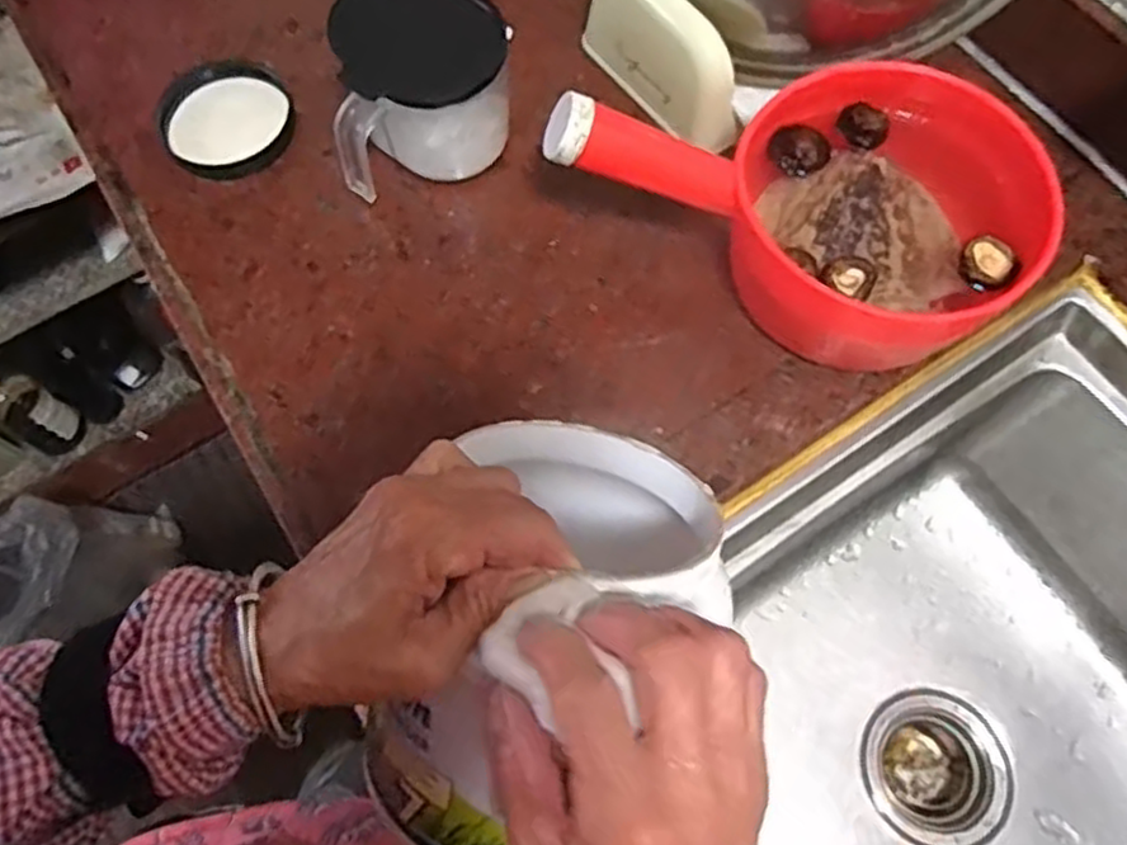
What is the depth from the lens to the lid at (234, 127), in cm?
61.6
